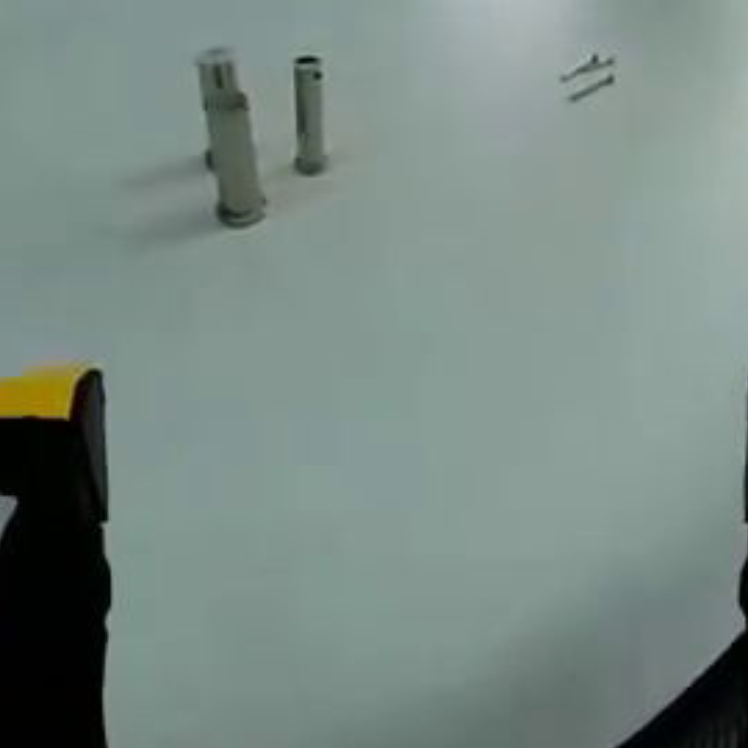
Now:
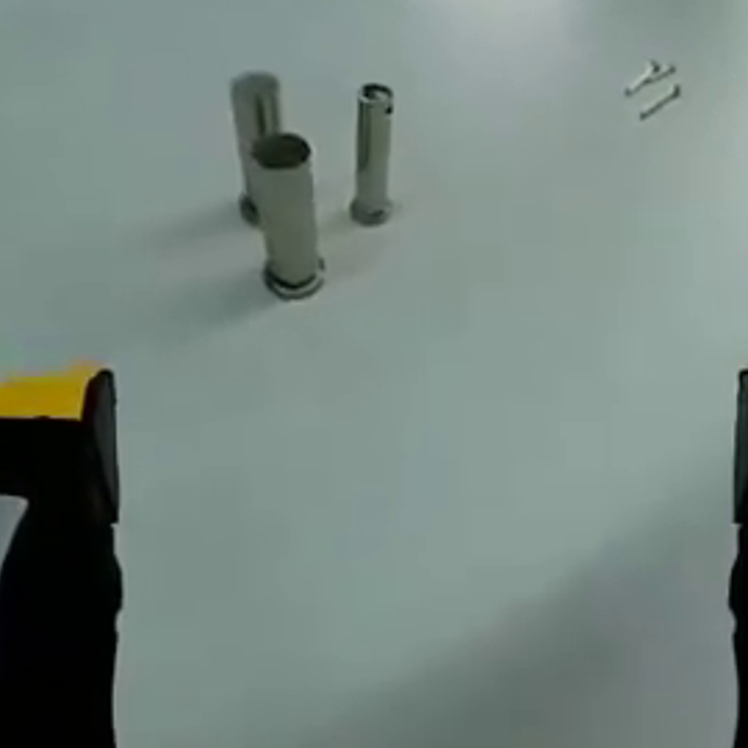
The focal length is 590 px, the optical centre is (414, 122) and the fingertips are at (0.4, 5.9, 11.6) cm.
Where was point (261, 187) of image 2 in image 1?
[209, 129]
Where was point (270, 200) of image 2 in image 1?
[215, 141]
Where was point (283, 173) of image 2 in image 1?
[224, 118]
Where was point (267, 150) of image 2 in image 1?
[215, 102]
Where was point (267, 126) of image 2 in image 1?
[224, 89]
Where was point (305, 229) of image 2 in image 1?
[246, 169]
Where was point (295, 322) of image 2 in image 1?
[237, 248]
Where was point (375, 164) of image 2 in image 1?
[311, 123]
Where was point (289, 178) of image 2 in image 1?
[230, 124]
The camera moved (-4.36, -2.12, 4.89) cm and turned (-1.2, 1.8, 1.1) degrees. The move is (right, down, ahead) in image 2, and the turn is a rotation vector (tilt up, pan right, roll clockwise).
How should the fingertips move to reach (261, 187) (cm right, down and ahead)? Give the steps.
Match in image 1: (209, 129)
Lens distortion: too large to triangulate
Estimated depth ≈ 18.7 cm
Right of the camera ≈ -5.0 cm
Down from the camera ≈ 2.1 cm
Offset = (right, down, depth) - fingertips = (-5.0, 2.1, 18.7) - (0.4, 5.9, 11.6) = (-5.4, -3.8, 7.1) cm
Between the fingers? no
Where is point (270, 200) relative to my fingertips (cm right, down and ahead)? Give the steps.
Match in image 1: (215, 141)
Lens distortion: too large to triangulate
Estimated depth ≈ 19.0 cm
Right of the camera ≈ -4.8 cm
Down from the camera ≈ 2.6 cm
Offset = (right, down, depth) - fingertips = (-4.8, 2.6, 19.0) - (0.4, 5.9, 11.6) = (-5.2, -3.3, 7.4) cm
Between the fingers? no
